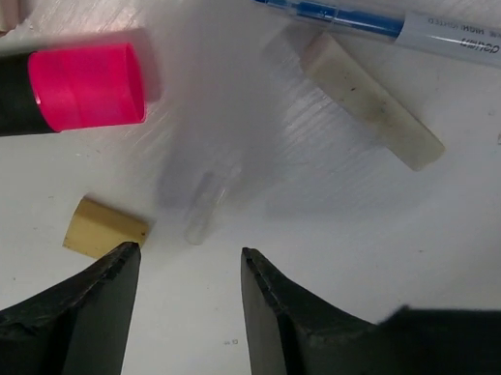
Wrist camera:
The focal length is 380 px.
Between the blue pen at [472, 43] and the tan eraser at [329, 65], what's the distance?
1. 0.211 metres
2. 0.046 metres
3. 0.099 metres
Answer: 2.
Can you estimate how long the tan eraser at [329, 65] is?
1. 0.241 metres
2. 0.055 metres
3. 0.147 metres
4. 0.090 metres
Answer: 2.
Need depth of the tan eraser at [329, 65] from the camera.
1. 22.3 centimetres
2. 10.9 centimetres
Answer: 2.
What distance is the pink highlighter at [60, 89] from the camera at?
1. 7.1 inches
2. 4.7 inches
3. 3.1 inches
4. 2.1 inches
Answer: 2.
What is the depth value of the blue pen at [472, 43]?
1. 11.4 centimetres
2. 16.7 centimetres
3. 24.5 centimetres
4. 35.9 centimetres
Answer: 1.
